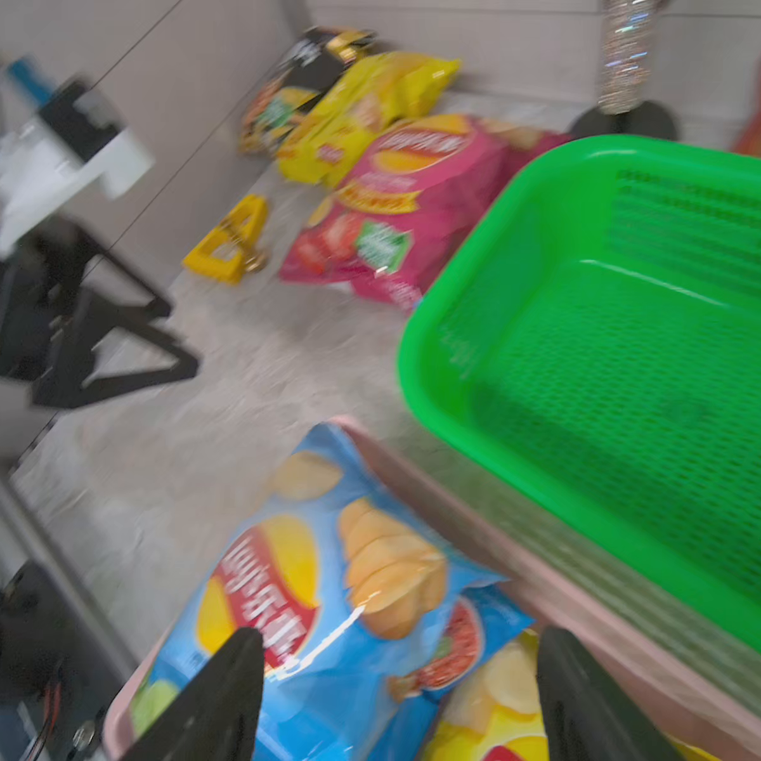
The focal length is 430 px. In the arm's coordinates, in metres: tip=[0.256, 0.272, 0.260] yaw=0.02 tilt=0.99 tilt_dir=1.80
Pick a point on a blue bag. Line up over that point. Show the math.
Blue bag: at (324, 593)
Where the gripper would land: (492, 648)
Gap right in the picture ~ -0.071 m
Gap up in the picture ~ 0.020 m
Picture right, in the arm's axes = (cos(yaw), sin(yaw)) = (cos(0.02), sin(0.02)) = (1.000, 0.020)
Picture up, in the arm's axes = (-sin(yaw), cos(yaw)) = (-0.020, 1.000)
Move = gap right * picture right + gap up * picture up = -0.071 * (1.000, 0.020) + 0.020 * (-0.020, 1.000) = (-0.071, 0.019) m
Target = tip + move = (0.256, 0.272) + (-0.071, 0.019) = (0.185, 0.291) m
Distance to move = sqrt((-0.071)**2 + 0.019**2) = 0.073 m
Lined up to begin with (within 0.02 m)? 0.073 >= 0.02, so no
